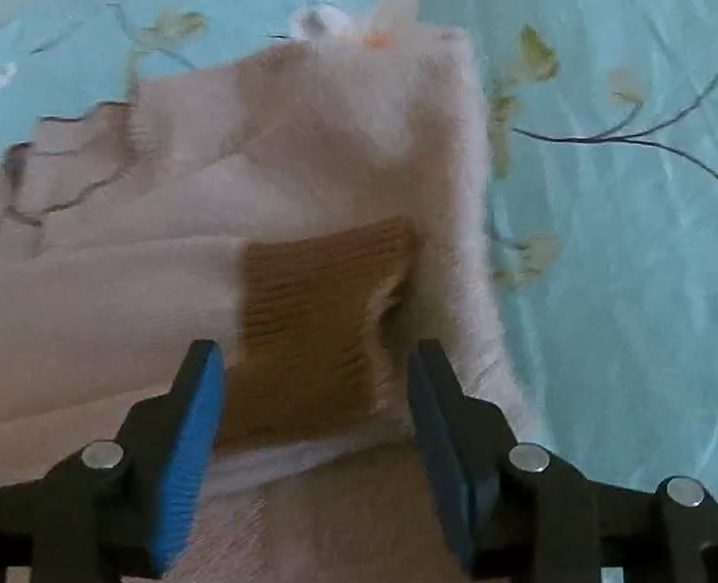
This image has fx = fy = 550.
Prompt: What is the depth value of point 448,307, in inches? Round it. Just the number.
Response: 6

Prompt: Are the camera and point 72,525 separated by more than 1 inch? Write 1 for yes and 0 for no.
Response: 1

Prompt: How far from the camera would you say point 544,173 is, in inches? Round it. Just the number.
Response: 7

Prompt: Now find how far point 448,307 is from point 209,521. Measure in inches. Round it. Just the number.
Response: 5

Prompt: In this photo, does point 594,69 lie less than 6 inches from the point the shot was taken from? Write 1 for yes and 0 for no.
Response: 0

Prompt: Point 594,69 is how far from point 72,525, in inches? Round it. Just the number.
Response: 9

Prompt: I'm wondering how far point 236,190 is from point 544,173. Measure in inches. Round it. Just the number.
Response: 5

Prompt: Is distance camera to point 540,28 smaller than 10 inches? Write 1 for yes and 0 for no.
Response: 1

